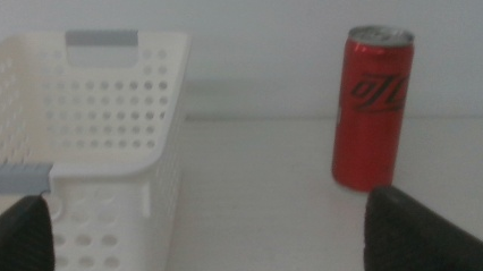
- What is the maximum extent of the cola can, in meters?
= 0.153
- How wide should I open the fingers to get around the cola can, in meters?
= 0.053
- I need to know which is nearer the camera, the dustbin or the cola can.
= cola can
